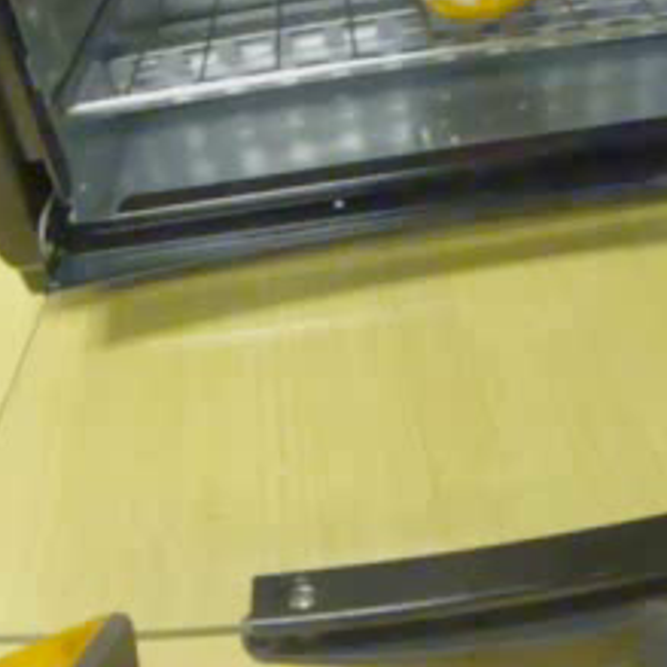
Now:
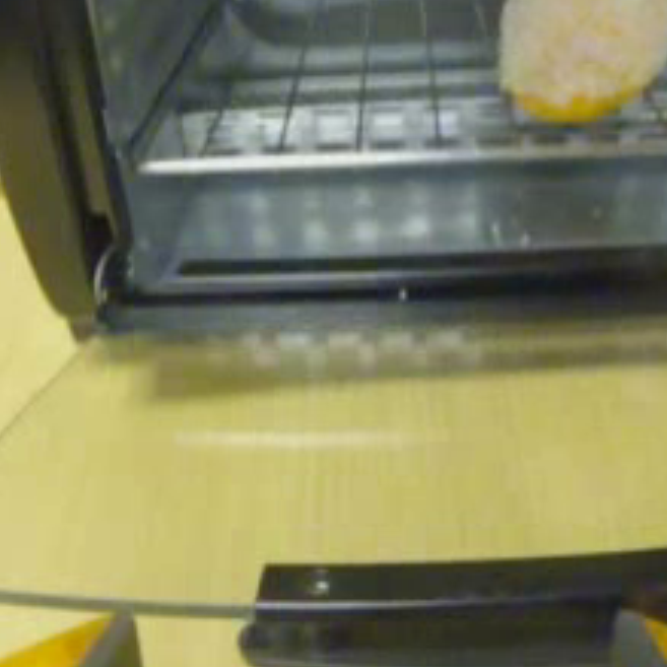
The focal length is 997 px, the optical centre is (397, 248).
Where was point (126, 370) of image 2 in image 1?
[81, 313]
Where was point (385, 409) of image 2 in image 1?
[339, 325]
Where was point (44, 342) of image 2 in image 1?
out of view
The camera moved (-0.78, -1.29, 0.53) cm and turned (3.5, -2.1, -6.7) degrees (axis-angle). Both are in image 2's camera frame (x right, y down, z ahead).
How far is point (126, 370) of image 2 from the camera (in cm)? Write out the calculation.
Match in image 1: (81, 313)
Lens distortion: too large to triangulate
Estimated depth ≈ 35.2 cm
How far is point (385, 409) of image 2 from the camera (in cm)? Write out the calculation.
Match in image 1: (339, 325)
Lens distortion: too large to triangulate
Estimated depth ≈ 32.3 cm
